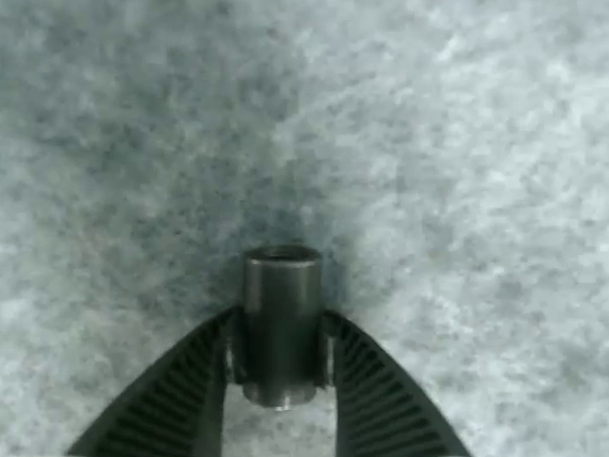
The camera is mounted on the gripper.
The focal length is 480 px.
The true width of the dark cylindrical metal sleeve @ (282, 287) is 1.6 cm.
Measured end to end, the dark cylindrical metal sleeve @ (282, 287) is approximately 3.6 cm.
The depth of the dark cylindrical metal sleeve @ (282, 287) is 10.2 cm.
